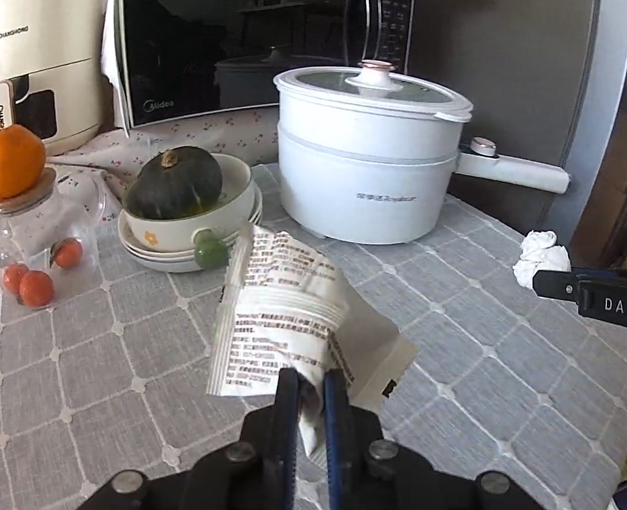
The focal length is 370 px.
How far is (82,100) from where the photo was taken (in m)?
0.409

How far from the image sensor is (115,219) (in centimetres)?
42.2

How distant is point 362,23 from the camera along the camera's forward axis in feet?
1.481

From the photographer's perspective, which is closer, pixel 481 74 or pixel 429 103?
pixel 429 103

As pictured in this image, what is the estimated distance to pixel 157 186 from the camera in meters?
0.319

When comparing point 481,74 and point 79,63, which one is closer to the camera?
point 79,63

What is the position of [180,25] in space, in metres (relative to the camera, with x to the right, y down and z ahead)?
(-0.152, -0.272, 0.345)

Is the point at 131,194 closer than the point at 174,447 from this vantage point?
No

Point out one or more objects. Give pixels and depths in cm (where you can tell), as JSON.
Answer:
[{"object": "orange", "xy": [10, 161], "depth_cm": 22.3}, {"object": "tissue", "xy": [539, 256], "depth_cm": 18.1}, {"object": "cream Changhong appliance", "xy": [36, 70], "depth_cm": 32.5}, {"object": "glass jar", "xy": [47, 248]}, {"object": "white bowl", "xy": [185, 227], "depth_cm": 30.8}, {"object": "crumpled printed wrapper", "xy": [286, 320], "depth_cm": 12.4}]

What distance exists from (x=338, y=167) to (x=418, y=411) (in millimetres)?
225

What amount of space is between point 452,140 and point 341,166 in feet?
0.384

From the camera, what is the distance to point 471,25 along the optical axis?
1.699 feet

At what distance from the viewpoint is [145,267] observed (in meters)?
0.352

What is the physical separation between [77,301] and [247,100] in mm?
322

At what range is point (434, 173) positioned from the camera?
0.347 meters

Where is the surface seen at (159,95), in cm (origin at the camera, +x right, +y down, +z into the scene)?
(-18.1, -19.4, 37.9)

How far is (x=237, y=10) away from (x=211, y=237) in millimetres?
297

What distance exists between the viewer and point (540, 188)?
1.386ft
